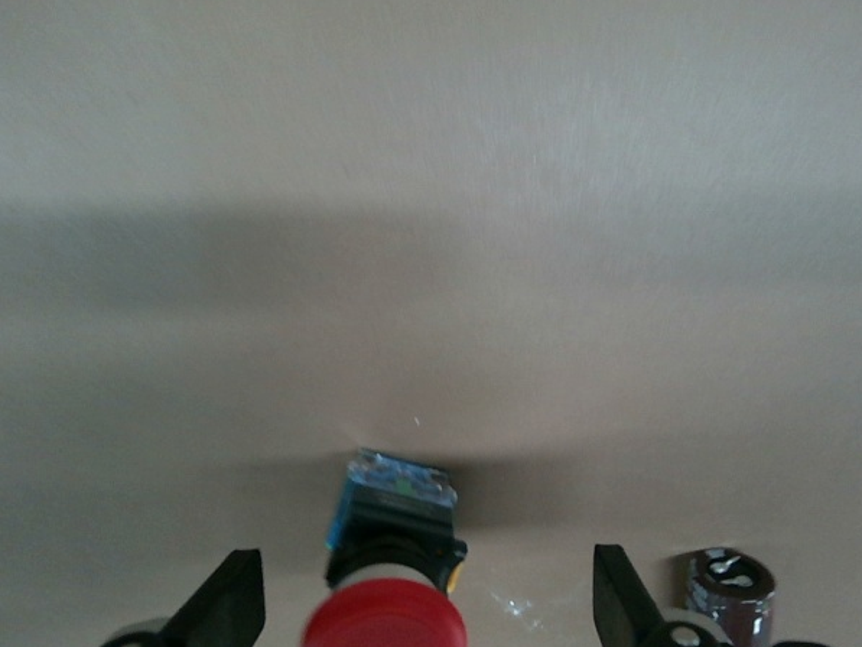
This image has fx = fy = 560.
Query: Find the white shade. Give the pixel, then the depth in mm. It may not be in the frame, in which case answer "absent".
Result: absent
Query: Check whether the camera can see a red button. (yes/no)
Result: yes
